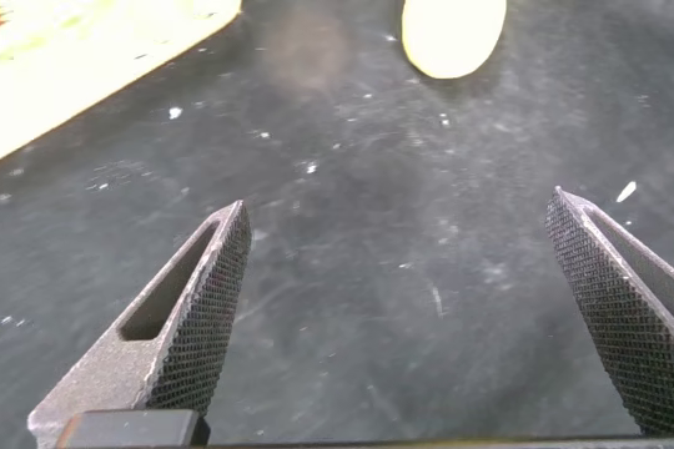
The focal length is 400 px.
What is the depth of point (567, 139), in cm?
30.0
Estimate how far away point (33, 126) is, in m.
0.23
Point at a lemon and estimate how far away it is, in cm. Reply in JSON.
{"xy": [453, 35], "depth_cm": 26.5}
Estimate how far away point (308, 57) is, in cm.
27.9
